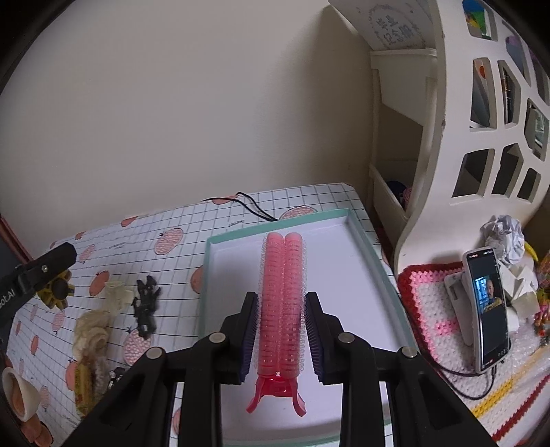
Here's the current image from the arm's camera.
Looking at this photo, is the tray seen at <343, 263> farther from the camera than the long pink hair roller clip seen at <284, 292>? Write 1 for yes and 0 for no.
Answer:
1
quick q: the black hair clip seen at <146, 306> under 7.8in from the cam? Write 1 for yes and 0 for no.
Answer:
0
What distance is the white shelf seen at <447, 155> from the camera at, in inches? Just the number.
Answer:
5.5
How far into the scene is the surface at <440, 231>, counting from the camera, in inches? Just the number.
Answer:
8.8
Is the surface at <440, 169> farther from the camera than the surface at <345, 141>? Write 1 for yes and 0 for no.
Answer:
0
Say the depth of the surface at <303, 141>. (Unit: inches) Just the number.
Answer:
17.0
